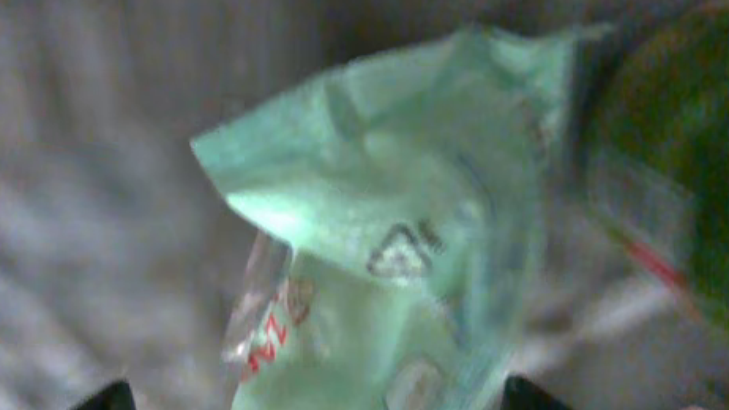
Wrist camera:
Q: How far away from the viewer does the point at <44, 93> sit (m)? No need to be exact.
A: 0.11 m
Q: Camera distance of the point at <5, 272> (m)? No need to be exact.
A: 0.13 m
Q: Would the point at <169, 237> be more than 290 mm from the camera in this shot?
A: no
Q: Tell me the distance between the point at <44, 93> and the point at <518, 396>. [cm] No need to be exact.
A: 12 cm
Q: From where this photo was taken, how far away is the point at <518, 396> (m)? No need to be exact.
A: 0.09 m
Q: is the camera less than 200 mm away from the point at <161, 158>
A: yes
